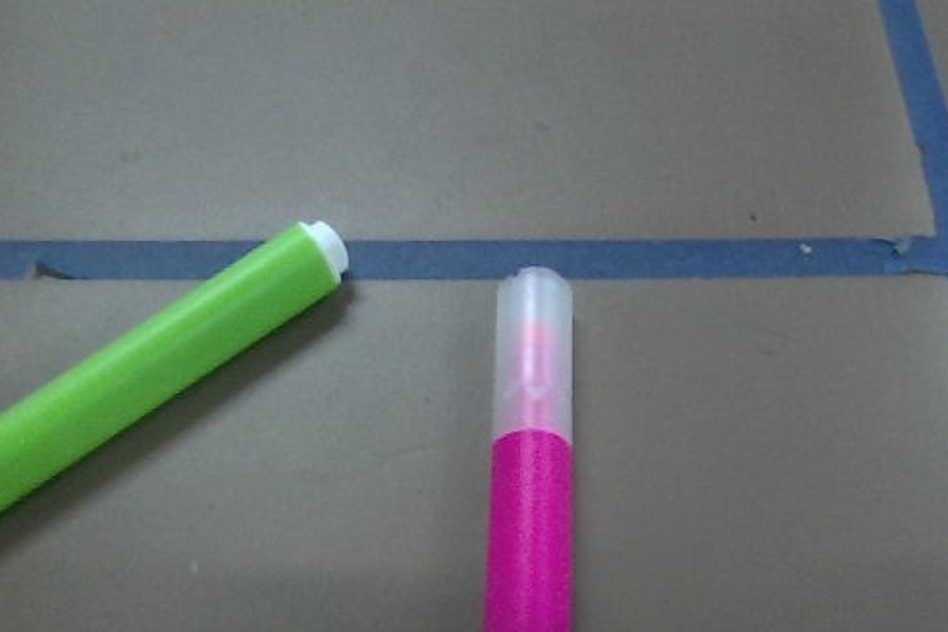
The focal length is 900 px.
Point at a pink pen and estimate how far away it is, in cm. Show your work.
Pixel: (528, 600)
Endpoints: (487, 572), (570, 573)
Apparent size = √((570 − 487)² + (573 − 572)²) = 83 px
Physical size ≈ 1.5 cm
Distance = focal length × physical size ÷ apparent size = 900 × 1.5 ÷ 83 = 16.3 cm
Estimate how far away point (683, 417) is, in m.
0.183
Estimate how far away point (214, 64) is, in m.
0.222
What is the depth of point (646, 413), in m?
0.183
